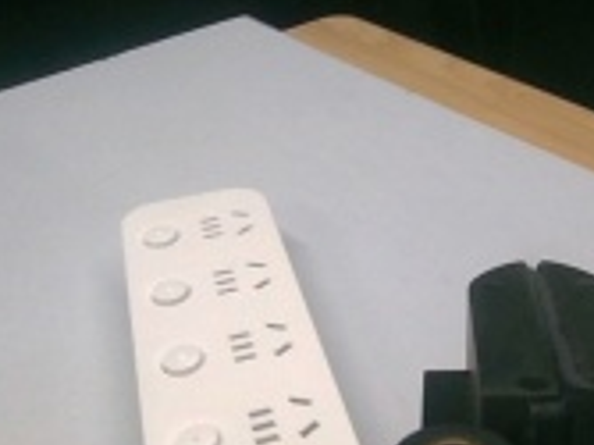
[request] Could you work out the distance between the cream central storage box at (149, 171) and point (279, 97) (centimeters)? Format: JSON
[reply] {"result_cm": null}
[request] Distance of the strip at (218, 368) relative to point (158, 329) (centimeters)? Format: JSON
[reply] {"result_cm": 3.6}
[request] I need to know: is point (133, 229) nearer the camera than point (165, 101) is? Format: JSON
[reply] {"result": true}
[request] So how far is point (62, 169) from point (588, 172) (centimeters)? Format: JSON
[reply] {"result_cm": 31.6}
